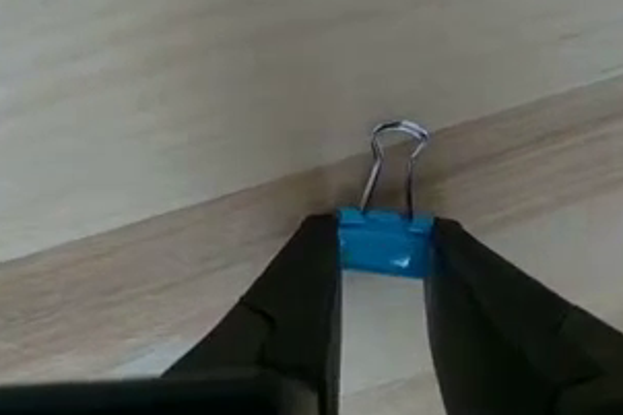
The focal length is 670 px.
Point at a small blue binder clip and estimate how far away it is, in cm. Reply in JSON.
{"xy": [382, 234], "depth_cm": 9.8}
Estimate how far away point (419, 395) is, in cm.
11.4
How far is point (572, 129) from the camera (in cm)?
9.7
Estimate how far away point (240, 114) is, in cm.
9.2
